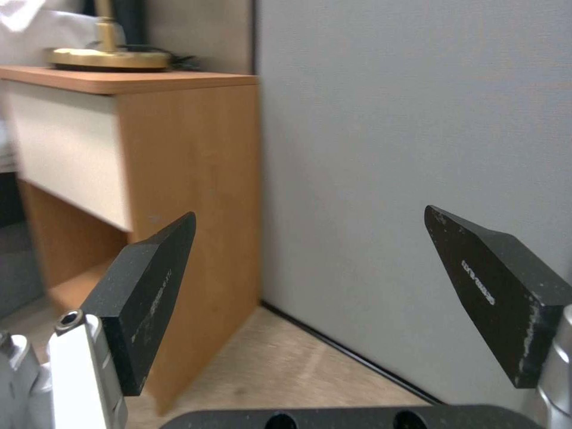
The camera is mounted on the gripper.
- From this vantage point, how far off is the spot at (505, 386)? Use a full sentence.
- Looking through the camera, the spot at (505, 386) is about 16.3 inches away.
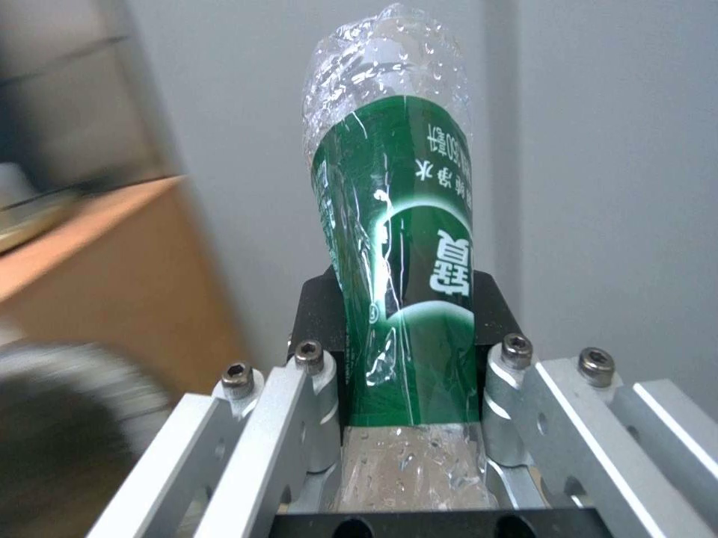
- From this vantage point, how far off is the spot at (262, 359)? Use a full sentence.
- Looking through the camera, the spot at (262, 359) is about 28.1 inches away.
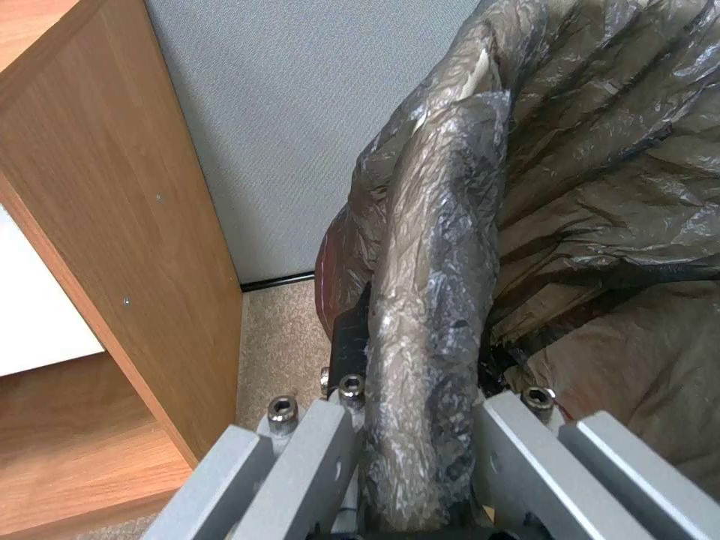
- From this vantage point, how far off is the spot at (223, 213)? Use a full sentence.
- Looking through the camera, the spot at (223, 213) is about 21.8 inches away.
